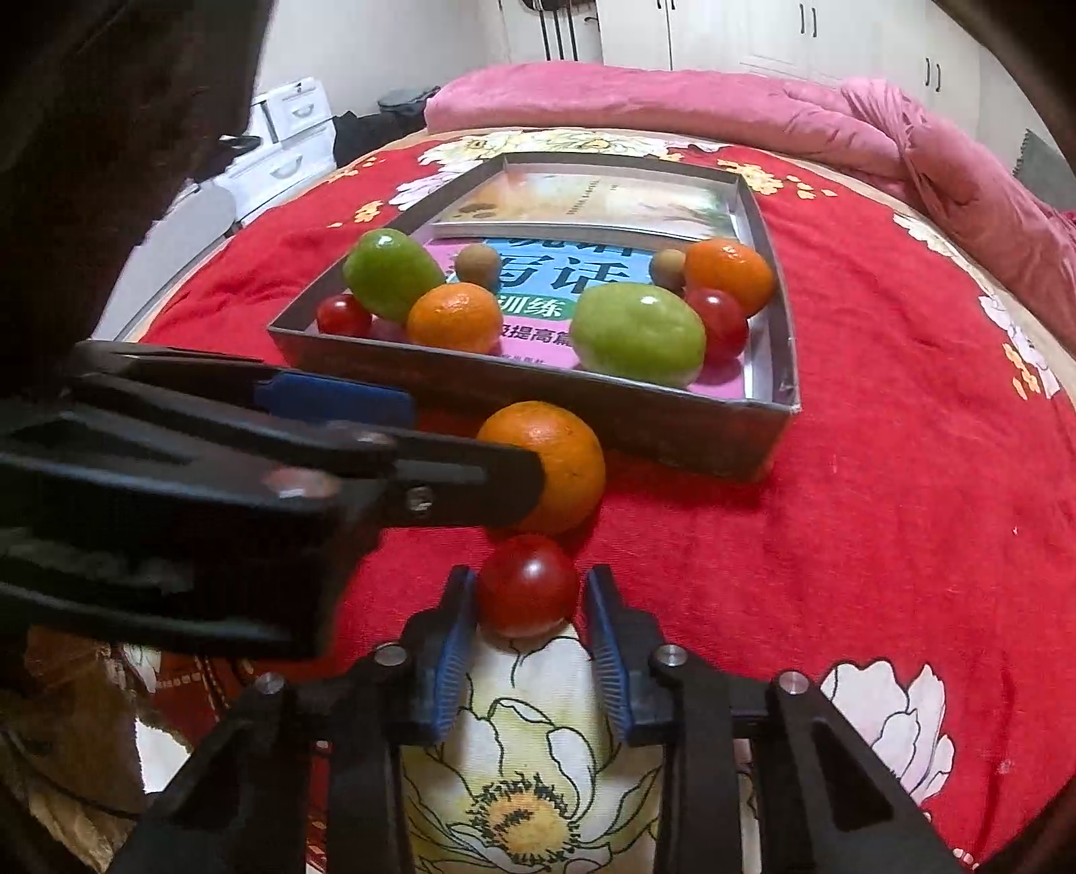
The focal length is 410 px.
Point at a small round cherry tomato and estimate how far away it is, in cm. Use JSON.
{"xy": [528, 583], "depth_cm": 10.8}
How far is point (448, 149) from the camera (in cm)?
40.7
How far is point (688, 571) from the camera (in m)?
0.12
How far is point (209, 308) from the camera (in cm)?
27.8
